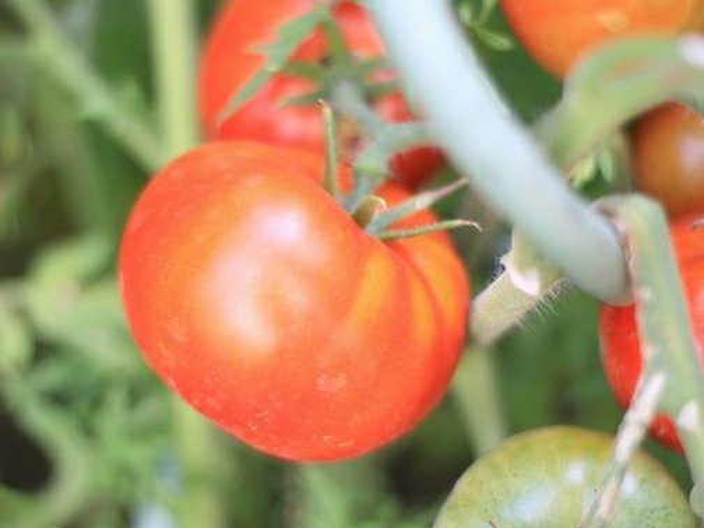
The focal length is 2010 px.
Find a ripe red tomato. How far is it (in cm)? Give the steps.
Position in the image: (288, 305)
Edge pixels: (134, 207), (436, 400)
Apparent size = √((436 - 134)² + (400 - 207)²) = 358 px
Physical size ≈ 7.2 cm
Depth = focal length · physical size / apparent size = 2010 · 7.2 / 358 = 40.4 cm
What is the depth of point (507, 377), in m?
0.592
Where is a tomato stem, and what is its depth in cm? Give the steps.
Position in the image: (414, 206)
Edge pixels: (366, 229), (467, 179)
Apparent size = √((467 - 366)² + (229 - 179)²) = 113 px
Physical size ≈ 2.3 cm
Depth = focal length · physical size / apparent size = 2010 · 2.3 / 113 = 40.9 cm
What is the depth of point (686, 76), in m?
0.338
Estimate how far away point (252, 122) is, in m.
0.489
